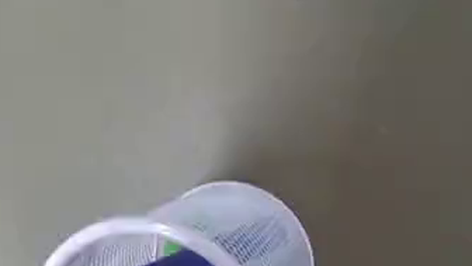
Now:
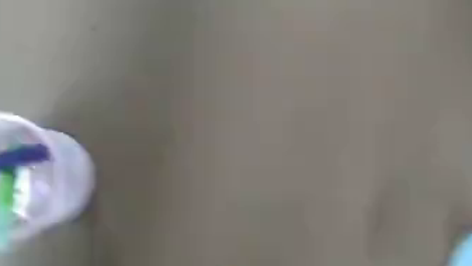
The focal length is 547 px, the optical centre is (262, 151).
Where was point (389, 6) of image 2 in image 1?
out of view
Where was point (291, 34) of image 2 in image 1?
out of view
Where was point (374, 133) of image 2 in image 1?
out of view
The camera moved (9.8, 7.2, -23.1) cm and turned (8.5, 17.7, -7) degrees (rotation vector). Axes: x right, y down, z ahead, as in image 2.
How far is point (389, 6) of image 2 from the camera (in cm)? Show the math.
Same point in image 1: out of view, so can't triangulate
Depth ≈ 50.0 cm
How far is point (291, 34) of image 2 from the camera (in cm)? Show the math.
Same point in image 1: out of view, so can't triangulate
Depth ≈ 49.2 cm
